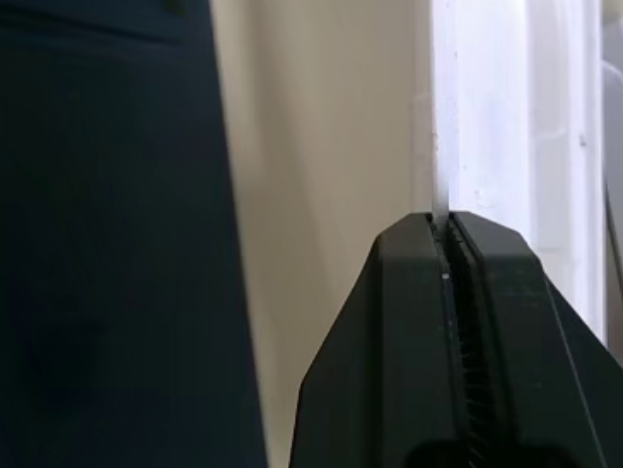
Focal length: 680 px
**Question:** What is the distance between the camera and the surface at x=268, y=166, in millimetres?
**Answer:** The depth is 161mm.

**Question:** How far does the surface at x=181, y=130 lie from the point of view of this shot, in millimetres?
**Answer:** Around 141mm.

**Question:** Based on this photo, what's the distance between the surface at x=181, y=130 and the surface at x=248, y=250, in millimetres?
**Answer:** About 31mm.

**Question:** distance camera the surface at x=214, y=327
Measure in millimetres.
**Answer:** It's 140mm away.

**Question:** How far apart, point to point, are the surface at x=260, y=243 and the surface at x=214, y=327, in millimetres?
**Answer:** That's roughly 25mm.

